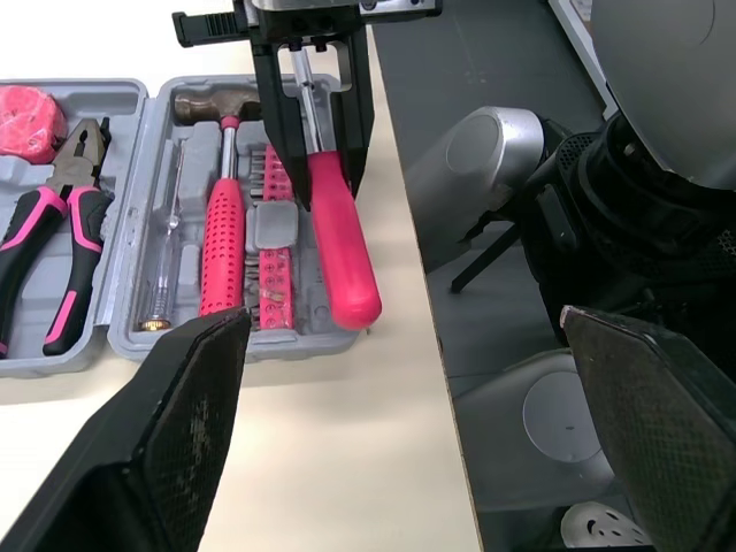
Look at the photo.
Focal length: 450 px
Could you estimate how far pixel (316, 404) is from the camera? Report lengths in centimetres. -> 21.7
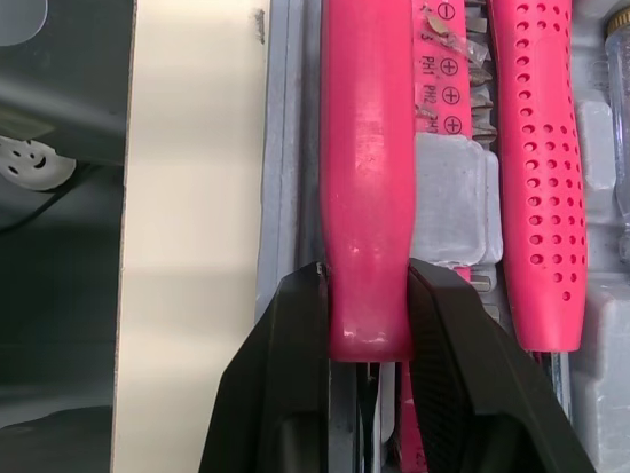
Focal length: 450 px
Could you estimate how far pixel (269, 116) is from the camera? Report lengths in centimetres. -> 10.3
